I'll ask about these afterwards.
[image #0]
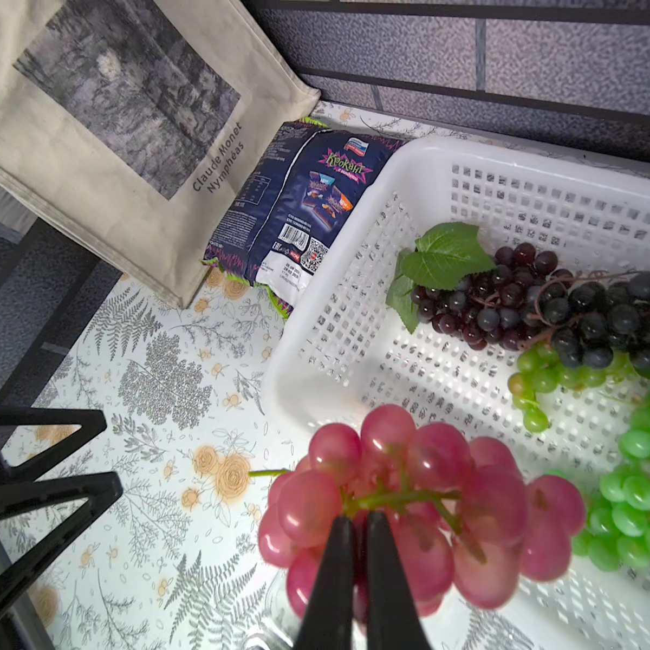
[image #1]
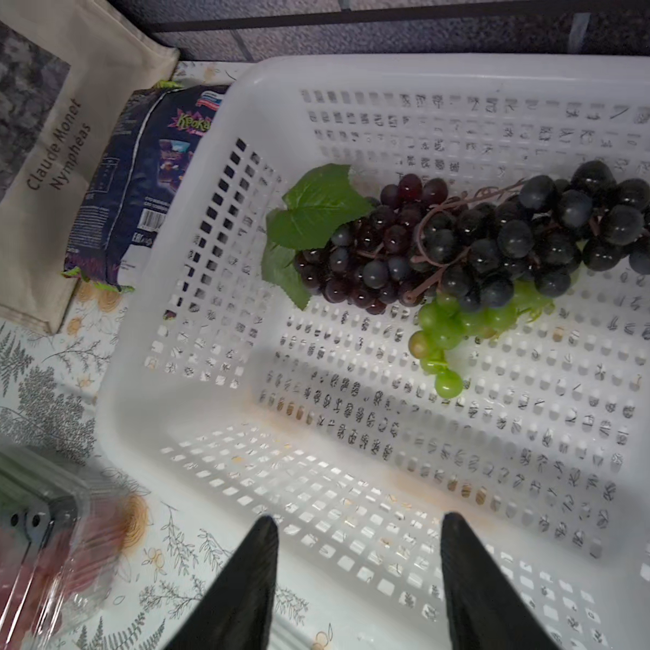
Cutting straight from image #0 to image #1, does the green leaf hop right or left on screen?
left
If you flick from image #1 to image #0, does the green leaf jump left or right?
right
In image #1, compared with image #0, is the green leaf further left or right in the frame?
left
